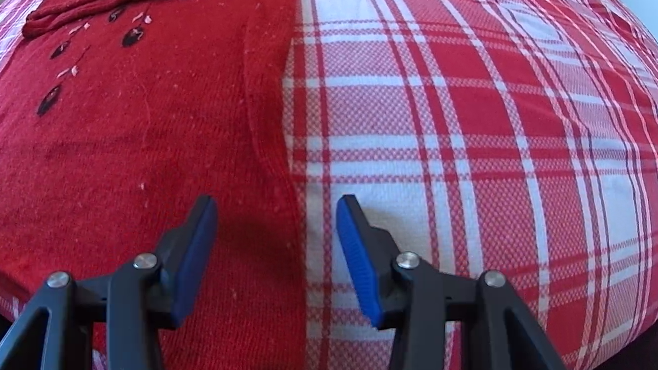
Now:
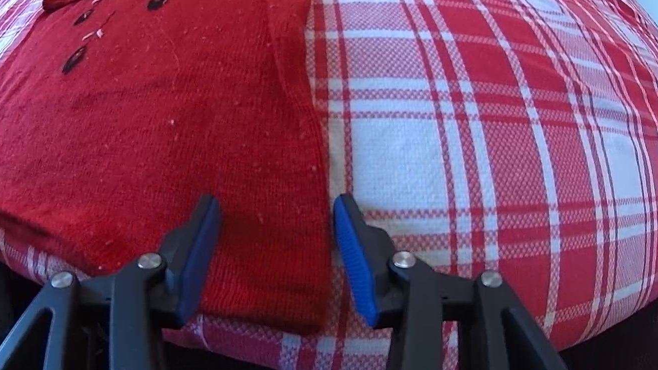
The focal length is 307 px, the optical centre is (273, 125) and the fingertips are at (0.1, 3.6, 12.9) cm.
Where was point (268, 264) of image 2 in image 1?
[242, 340]
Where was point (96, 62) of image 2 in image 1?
[69, 106]
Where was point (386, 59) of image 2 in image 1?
[371, 113]
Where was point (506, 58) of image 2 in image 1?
[502, 102]
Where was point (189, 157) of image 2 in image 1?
[160, 225]
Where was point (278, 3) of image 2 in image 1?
[254, 47]
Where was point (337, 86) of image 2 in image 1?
[316, 145]
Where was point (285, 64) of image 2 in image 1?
[258, 125]
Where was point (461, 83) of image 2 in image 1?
[453, 137]
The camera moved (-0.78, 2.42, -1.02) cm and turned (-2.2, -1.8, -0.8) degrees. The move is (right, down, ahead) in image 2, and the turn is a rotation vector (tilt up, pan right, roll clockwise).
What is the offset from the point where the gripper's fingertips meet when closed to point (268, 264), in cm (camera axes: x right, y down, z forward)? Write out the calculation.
Match in image 1: (242, 340)
Lens distortion: too large to triangulate
Depth by eye ≈ 10.7 cm
Right of the camera ≈ -0.2 cm
Down from the camera ≈ 5.2 cm
Offset = (right, down, depth) - fingertips = (-0.2, 5.2, 10.7) - (0.1, 3.6, 12.9) = (-0.3, 1.6, -2.2) cm
Is that point where the fingertips would close? maybe
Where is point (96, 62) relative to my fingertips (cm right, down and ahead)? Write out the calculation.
Match in image 1: (69, 106)
Lens distortion: too large to triangulate
Depth by eye ≈ 20.1 cm
Right of the camera ≈ -13.4 cm
Down from the camera ≈ -4.8 cm
Offset = (right, down, depth) - fingertips = (-13.4, -4.8, 20.1) - (0.1, 3.6, 12.9) = (-13.5, -8.4, 7.2) cm
Is that point where the fingertips would close? no
